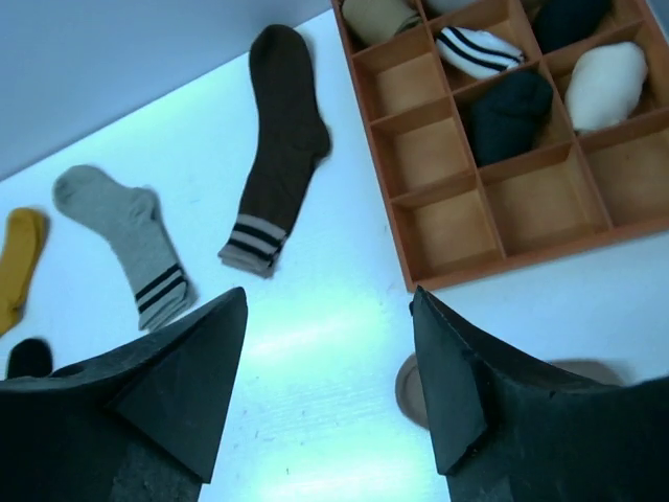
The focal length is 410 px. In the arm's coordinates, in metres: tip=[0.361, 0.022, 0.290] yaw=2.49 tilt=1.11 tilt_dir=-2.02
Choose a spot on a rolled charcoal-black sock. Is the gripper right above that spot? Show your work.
Rolled charcoal-black sock: at (509, 110)
Where the gripper would land: (443, 318)
Gap right in the picture: about 0.073 m
Gap up in the picture: about 0.183 m
Picture right, in the arm's axes = (cos(yaw), sin(yaw)) = (cos(2.49), sin(2.49)) = (-0.795, 0.606)
Picture up, in the arm's axes = (-sin(yaw), cos(yaw)) = (-0.606, -0.795)
Move = gap right * picture right + gap up * picture up = 0.073 * (-0.795, 0.606) + 0.183 * (-0.606, -0.795) = (-0.169, -0.101) m
Target = tip + move = (0.361, 0.022) + (-0.169, -0.101) = (0.192, -0.079) m
Distance to move = sqrt((-0.169)^2 + (-0.101)^2) = 0.197 m
Lined up (within 0.02 m)? 0.197 >= 0.02, so no
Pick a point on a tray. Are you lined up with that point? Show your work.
Tray: at (491, 252)
Where the gripper would land: (443, 318)
Gap right in the picture: about 0.049 m
Gap up in the picture: about 0.063 m
Picture right, in the arm's axes = (cos(yaw), sin(yaw)) = (cos(2.49), sin(2.49)) = (-0.795, 0.606)
Picture up, in the arm's axes = (-sin(yaw), cos(yaw)) = (-0.606, -0.795)
Move = gap right * picture right + gap up * picture up = 0.049 * (-0.795, 0.606) + 0.063 * (-0.606, -0.795) = (-0.077, -0.020) m
Target = tip + move = (0.361, 0.022) + (-0.077, -0.020) = (0.284, 0.002) m
Distance to move = sqrt((-0.077)^2 + (-0.020)^2) = 0.080 m
Lined up (within 0.02 m)? 0.080 >= 0.02, so no
